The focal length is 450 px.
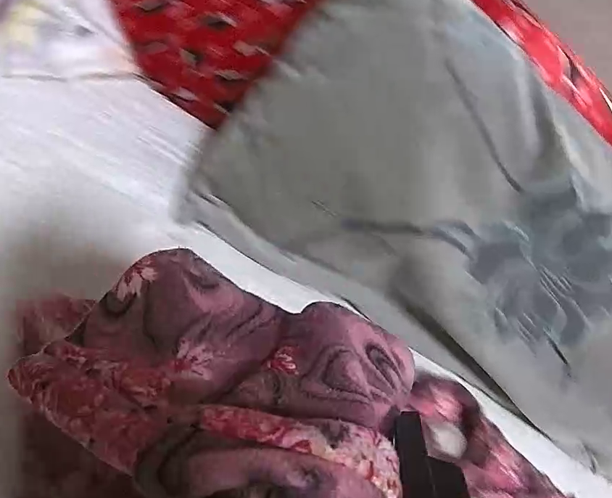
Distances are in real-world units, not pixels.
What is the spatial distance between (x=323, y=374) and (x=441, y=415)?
0.888 ft

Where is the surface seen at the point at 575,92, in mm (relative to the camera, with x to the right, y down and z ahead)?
(242, -156, 346)

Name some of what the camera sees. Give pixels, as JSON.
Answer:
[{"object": "floral garment", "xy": [225, 401]}]

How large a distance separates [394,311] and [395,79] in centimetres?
19.9

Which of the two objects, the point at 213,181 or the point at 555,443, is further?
the point at 555,443

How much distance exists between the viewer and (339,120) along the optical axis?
0.313m

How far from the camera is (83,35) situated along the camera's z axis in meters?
0.388

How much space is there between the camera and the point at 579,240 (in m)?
0.333

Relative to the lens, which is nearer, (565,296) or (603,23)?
(565,296)

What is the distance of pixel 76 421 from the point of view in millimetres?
110

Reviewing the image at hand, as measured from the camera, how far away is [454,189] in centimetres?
32.3

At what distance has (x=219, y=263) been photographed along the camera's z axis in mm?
342

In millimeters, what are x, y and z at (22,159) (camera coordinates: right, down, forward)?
(-226, -77, 297)

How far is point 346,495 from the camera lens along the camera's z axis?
0.078 meters

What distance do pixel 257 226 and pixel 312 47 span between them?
0.147m

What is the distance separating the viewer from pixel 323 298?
1.237 ft

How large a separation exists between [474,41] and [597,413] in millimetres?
411

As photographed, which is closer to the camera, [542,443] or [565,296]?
[565,296]
